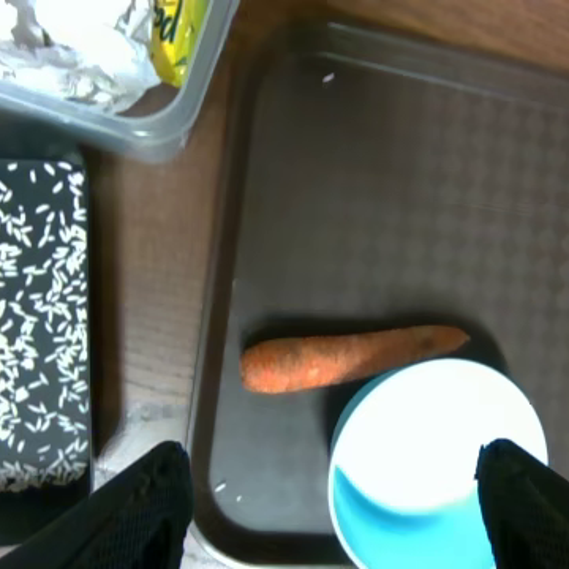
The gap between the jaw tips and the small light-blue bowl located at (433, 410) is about 225 millimeters.
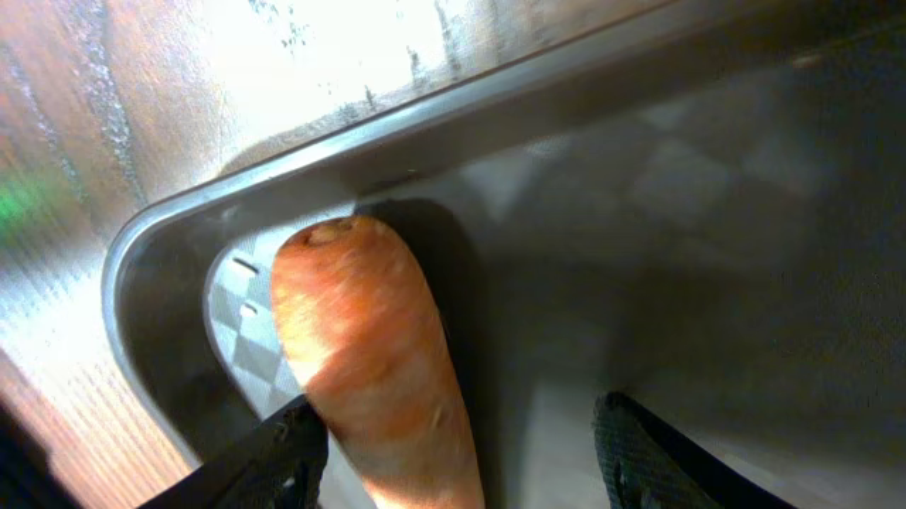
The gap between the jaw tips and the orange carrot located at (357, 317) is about 34 millimeters.
